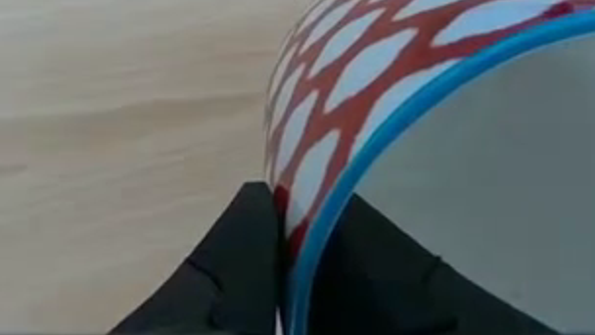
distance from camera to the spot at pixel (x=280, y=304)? 8.6cm
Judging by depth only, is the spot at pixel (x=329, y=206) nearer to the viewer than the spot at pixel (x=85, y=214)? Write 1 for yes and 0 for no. 1
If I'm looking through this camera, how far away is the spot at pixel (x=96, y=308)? 24.7cm
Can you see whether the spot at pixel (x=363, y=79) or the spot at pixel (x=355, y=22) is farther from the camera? the spot at pixel (x=355, y=22)
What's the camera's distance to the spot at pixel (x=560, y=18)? 7.9cm
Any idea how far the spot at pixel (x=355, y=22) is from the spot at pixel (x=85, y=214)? 16.2cm
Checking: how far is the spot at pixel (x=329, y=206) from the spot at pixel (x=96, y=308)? 19.3cm
